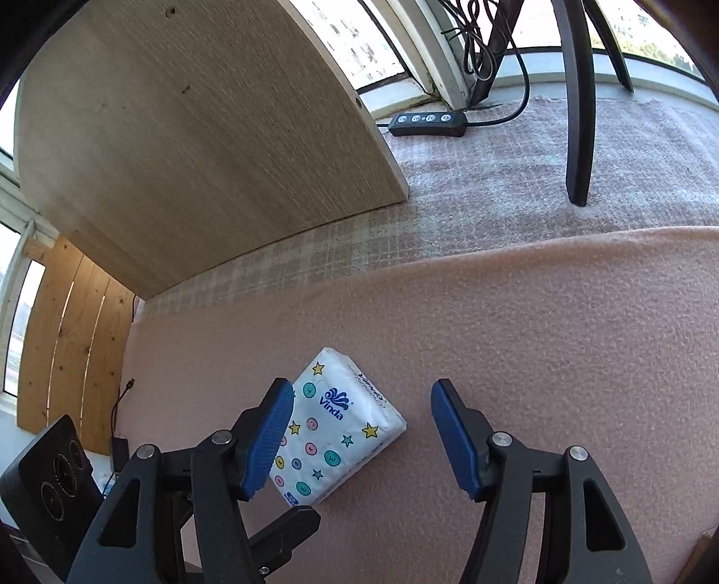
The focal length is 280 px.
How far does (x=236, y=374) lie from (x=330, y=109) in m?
0.202

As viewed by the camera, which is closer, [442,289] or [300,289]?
[442,289]

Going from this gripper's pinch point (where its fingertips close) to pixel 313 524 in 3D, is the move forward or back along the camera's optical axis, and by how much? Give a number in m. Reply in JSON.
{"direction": "back", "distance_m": 0.027}

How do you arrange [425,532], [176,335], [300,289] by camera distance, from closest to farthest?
[425,532] → [300,289] → [176,335]

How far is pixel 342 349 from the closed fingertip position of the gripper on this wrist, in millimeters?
38

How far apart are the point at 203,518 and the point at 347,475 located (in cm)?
8.7

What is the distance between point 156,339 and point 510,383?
449mm

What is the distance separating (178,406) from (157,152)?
25.7cm

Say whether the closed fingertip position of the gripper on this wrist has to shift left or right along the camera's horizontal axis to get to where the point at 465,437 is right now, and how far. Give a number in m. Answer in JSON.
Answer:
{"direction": "right", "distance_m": 0.031}

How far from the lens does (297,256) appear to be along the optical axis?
0.705 feet

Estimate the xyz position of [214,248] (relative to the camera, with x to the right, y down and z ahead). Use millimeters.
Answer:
(-154, -66, 257)

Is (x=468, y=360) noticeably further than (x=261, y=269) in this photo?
No

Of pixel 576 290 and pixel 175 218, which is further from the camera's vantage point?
pixel 175 218

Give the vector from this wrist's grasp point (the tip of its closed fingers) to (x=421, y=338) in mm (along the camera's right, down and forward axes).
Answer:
(30, -23, 10)

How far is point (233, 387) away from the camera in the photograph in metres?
0.203

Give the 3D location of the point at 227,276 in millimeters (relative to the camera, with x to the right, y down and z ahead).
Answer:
(-142, -37, 268)

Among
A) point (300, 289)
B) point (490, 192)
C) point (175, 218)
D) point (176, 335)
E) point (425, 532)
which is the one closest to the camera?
point (425, 532)

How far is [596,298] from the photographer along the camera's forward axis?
0.316ft

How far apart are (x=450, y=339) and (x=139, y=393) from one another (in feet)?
1.549

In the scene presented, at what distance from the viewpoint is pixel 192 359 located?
0.256 m

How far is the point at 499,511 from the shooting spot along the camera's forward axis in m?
0.045

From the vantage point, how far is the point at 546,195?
0.125m

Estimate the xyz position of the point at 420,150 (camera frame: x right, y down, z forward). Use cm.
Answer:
(4.7, -12.5, 18.7)

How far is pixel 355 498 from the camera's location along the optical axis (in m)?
0.124

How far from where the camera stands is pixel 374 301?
161mm

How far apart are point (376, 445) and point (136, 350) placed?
0.522 meters

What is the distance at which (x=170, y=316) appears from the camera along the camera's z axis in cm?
33.2
